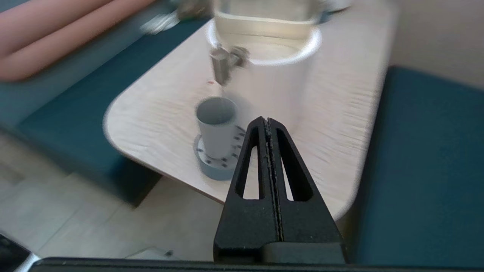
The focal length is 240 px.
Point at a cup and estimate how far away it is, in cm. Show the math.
Location: (216, 110)
Edges: (216, 96), (216, 159)
Apparent span = 159 - 96 = 63 px
True span ~ 12.4 cm
Depth = focal length * true span / apparent span = 240 * 12.4 / 63 = 47.2 cm
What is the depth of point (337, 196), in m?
0.499
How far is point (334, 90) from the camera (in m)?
0.699
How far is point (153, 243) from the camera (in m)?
1.136
